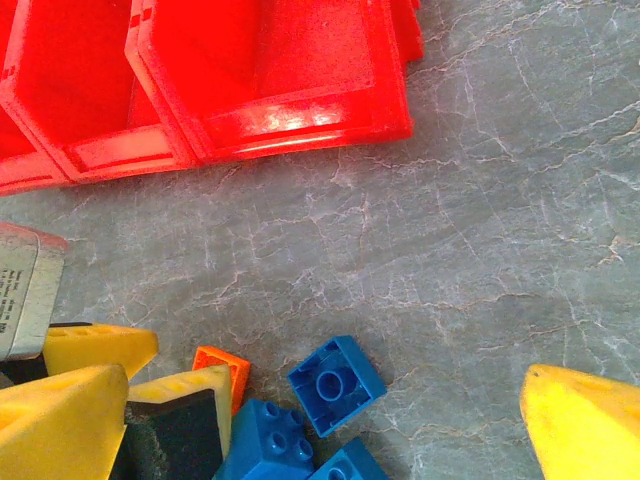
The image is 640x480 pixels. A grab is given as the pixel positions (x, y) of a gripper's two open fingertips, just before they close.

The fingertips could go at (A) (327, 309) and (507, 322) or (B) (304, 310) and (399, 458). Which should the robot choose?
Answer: B

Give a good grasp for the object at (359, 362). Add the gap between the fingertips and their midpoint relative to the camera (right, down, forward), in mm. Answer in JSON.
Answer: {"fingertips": [[290, 359], [406, 403]], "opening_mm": 62, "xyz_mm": [10, 69, 187]}

